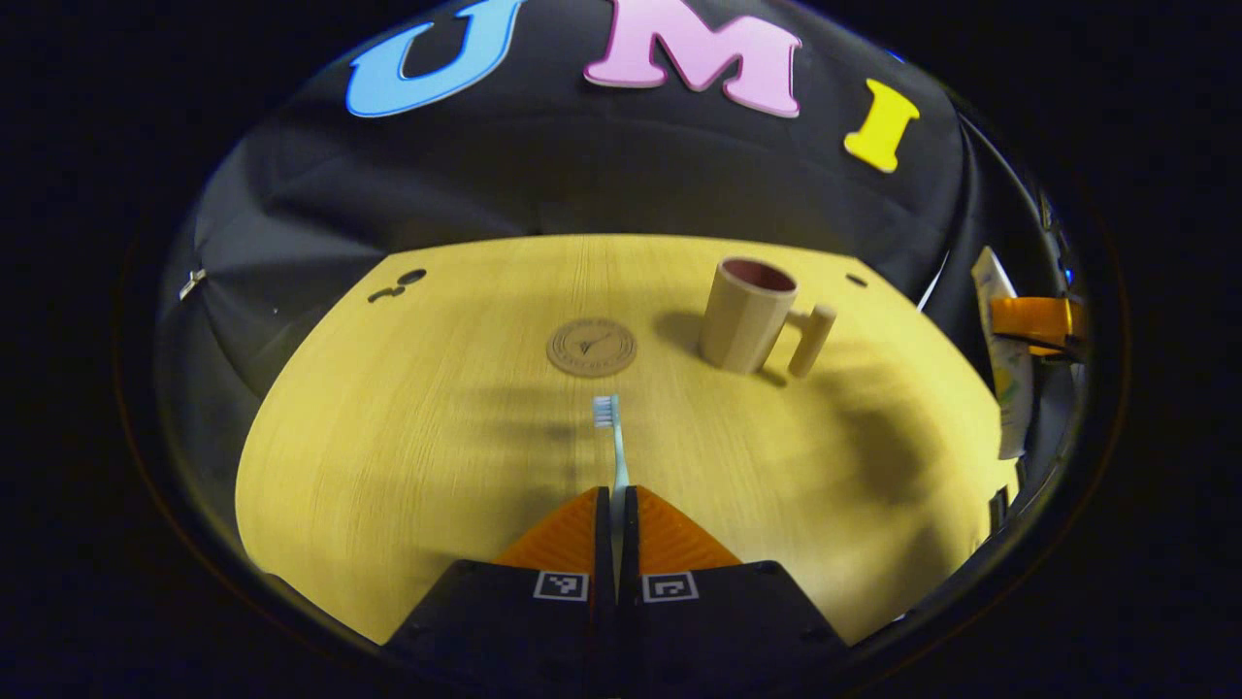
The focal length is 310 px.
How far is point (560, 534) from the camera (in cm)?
9.5
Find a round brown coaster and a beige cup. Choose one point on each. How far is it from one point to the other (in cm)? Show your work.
Round brown coaster: at (593, 346), depth ≈ 31.5 cm
Beige cup: at (748, 314), depth ≈ 23.2 cm
Gap in the image plane ≈ 13.3 cm
Depth gap = 31.5 - 23.2 = 8.3 cm
Total distance = sqrt(gap in the image plane^2 + depth gap^2) = sqrt(13.3^2 + 8.3^2) = 15.7 cm
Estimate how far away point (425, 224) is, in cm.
43.4
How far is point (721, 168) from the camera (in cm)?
40.4
